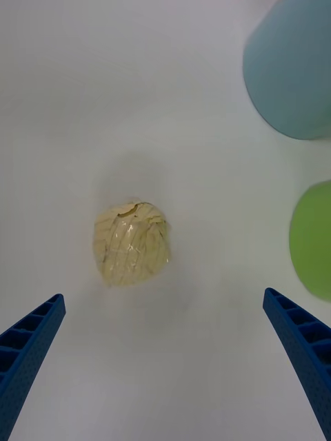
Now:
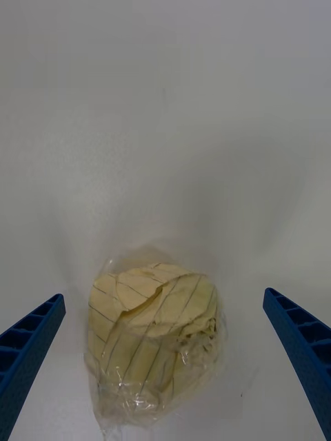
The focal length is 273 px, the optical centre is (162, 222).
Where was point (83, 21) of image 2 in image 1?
[90, 80]
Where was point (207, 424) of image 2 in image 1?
[163, 326]
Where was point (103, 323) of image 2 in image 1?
[107, 223]
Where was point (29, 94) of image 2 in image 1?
[58, 114]
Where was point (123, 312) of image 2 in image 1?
[118, 214]
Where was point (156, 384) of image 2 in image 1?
[137, 245]
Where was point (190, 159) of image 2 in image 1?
[148, 155]
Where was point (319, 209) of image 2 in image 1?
[221, 186]
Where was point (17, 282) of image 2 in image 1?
[42, 223]
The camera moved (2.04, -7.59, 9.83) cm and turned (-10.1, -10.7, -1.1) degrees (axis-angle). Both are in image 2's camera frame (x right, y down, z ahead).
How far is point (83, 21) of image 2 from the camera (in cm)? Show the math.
In image 1: (90, 80)
Lens distortion: too large to triangulate
Depth: about 13.3 cm
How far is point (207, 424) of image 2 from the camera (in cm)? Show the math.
In image 1: (163, 326)
Lens distortion: too large to triangulate
Depth: about 17.0 cm
